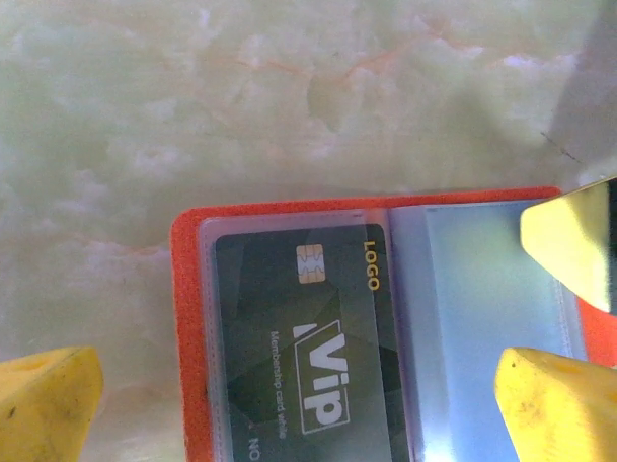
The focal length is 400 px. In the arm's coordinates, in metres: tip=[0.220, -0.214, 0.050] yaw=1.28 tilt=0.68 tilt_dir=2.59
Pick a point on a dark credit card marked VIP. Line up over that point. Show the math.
Dark credit card marked VIP: at (311, 360)
Going straight down, the gripper lands at: (283, 330)
Gap right in the picture ~ 0.009 m
Gap up in the picture ~ -0.009 m
Picture right, in the arm's axes = (cos(yaw), sin(yaw)) = (cos(1.28), sin(1.28)) = (0.287, 0.958)
Picture up, in the arm's axes = (-sin(yaw), cos(yaw)) = (-0.958, 0.287)
Move = gap right * picture right + gap up * picture up = 0.009 * (0.287, 0.958) + (-0.009) * (-0.958, 0.287) = (0.011, 0.006) m
New position = tip + move = (0.220, -0.214) + (0.011, 0.006) = (0.231, -0.208) m
Distance to move = sqrt(0.011**2 + 0.006**2) = 0.013 m
Lined up before moving (within 0.02 m)? 0.013 < 0.02, so yes
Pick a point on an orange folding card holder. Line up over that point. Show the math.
Orange folding card holder: at (600, 325)
Going straight down, the gripper lands at: (283, 330)
Gap right in the picture ~ 0.114 m
Gap up in the picture ~ -0.001 m
Picture right, in the arm's axes = (cos(yaw), sin(yaw)) = (cos(1.28), sin(1.28)) = (0.287, 0.958)
Picture up, in the arm's axes = (-sin(yaw), cos(yaw)) = (-0.958, 0.287)
Move = gap right * picture right + gap up * picture up = 0.114 * (0.287, 0.958) + (-0.001) * (-0.958, 0.287) = (0.034, 0.109) m
New position = tip + move = (0.220, -0.214) + (0.034, 0.109) = (0.254, -0.105) m
Distance to move = sqrt(0.034**2 + 0.109**2) = 0.114 m
Lined up before moving (within 0.02 m)? 0.114 >= 0.02, so no
